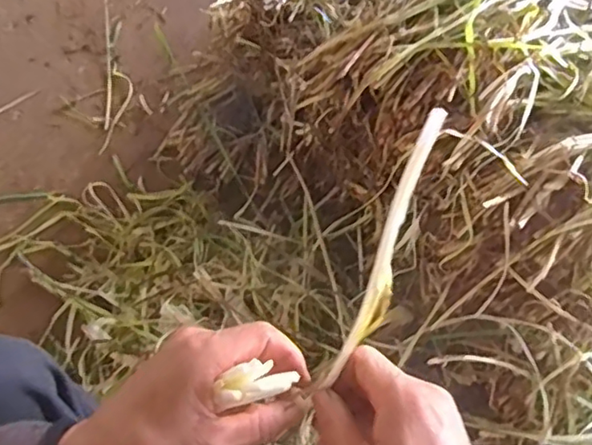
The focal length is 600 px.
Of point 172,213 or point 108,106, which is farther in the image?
point 108,106

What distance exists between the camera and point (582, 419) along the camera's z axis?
0.737 meters

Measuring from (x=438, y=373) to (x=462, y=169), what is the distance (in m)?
0.248

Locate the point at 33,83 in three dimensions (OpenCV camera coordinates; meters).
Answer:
(-0.450, -0.237, 1.030)

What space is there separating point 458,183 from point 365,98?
0.145m

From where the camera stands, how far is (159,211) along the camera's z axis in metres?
0.922

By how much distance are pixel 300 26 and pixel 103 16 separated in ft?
1.456

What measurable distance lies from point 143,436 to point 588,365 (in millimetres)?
553

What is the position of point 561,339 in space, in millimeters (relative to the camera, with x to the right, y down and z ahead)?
(297, 131, 674)

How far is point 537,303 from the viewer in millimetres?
675

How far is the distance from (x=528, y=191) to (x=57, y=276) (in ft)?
2.111

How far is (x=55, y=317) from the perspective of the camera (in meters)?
0.834

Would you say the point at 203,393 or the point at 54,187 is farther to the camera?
the point at 54,187

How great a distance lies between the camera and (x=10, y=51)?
1.069 meters

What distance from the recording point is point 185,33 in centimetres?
111.9

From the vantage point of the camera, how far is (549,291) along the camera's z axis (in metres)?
0.675

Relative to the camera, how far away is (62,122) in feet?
3.325

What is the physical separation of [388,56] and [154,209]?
0.449m

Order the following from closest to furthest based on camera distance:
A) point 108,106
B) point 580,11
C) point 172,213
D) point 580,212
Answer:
1. point 580,212
2. point 580,11
3. point 172,213
4. point 108,106

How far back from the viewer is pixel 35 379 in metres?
0.396

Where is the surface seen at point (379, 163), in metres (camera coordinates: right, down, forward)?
(0.099, -0.070, 0.713)

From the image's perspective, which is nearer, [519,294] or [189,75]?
[519,294]

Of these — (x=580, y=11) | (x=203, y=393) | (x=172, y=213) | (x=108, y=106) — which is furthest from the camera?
(x=108, y=106)
